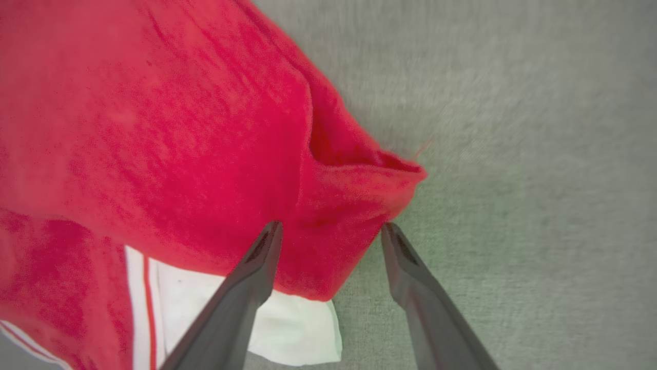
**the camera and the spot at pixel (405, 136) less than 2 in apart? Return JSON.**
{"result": false}

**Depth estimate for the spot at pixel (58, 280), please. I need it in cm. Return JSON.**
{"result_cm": 14.3}

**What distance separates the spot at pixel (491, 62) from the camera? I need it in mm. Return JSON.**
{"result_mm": 115}

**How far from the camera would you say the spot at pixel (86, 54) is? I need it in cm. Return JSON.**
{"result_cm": 12.8}

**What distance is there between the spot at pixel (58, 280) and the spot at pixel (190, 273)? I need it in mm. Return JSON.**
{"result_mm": 91}

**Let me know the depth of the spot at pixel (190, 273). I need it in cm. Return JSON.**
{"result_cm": 13.0}

